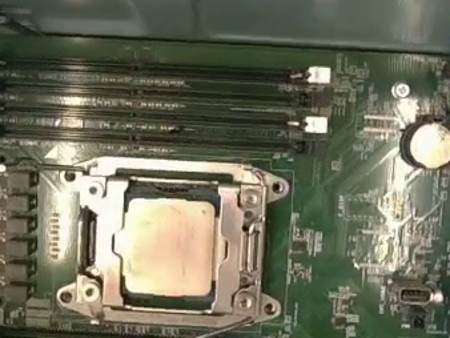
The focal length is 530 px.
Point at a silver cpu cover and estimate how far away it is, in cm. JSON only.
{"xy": [173, 230], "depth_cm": 23.2}
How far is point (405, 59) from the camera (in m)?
0.23
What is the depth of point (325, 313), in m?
0.24
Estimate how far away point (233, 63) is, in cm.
23.5
